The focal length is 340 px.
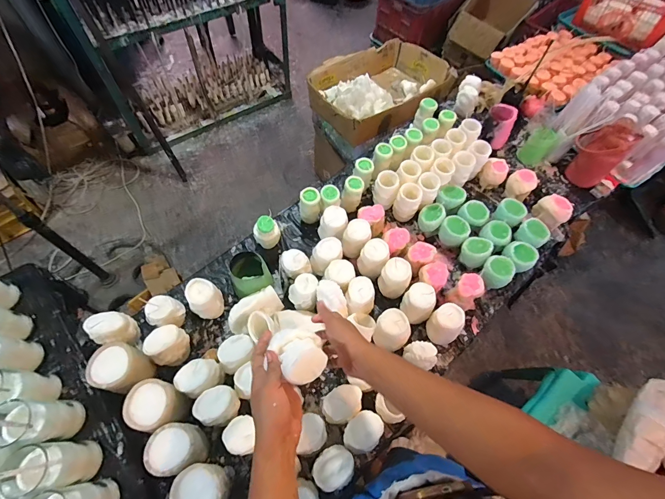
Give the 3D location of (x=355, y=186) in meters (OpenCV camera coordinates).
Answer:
(0.058, -0.160, 0.854)

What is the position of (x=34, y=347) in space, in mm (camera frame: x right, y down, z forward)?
(-594, 196, 667)

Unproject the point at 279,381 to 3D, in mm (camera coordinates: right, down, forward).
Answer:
(-76, 188, 476)

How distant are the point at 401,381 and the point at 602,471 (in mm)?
226

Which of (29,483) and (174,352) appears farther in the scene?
(174,352)

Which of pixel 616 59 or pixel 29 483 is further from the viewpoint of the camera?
pixel 616 59

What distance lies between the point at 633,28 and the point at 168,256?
2.009 meters

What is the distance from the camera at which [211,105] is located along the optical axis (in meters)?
1.927

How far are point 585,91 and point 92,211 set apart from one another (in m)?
2.006

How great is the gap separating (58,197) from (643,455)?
232.8 centimetres

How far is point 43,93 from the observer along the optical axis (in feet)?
5.495

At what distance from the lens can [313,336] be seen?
0.533 metres

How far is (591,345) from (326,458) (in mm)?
1444

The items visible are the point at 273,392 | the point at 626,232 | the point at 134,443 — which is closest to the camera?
the point at 273,392

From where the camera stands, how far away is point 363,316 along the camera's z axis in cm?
74.4

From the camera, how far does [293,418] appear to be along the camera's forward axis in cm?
47.1

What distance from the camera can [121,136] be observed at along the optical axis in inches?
69.85

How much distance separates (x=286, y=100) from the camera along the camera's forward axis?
2.056 m

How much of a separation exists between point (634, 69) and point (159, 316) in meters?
1.492

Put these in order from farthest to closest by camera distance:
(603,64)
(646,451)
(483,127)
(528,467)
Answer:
(603,64) → (483,127) → (646,451) → (528,467)

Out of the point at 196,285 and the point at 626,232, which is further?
the point at 626,232

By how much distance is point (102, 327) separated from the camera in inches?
25.92

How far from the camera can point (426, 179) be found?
0.871 metres
